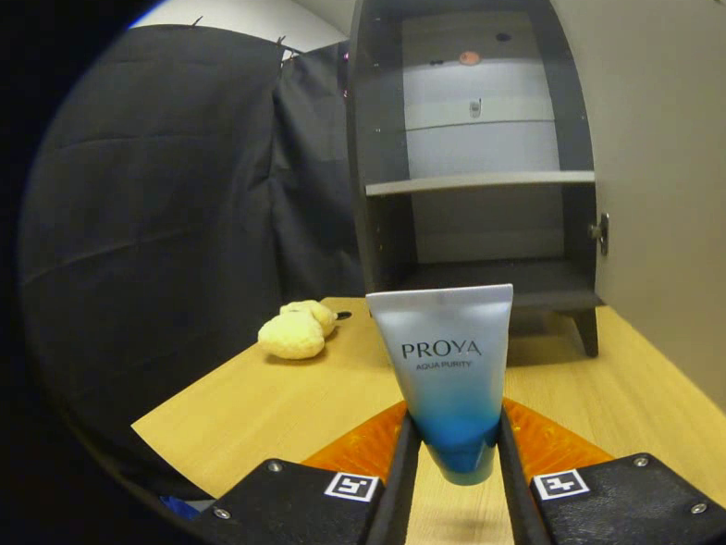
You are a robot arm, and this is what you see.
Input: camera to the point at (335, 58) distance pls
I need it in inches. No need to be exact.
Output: About 41 in from the camera.
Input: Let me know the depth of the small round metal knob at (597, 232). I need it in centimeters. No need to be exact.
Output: 29 cm, roughly.
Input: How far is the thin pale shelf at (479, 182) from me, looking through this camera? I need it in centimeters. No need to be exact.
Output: Somewhere near 34 cm.
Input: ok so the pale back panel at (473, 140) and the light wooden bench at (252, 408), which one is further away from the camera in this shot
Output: The pale back panel, I'd say.
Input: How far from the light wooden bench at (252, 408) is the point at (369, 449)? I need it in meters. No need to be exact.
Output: 0.41 m
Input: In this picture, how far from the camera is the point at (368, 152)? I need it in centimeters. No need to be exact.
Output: Approximately 44 cm.
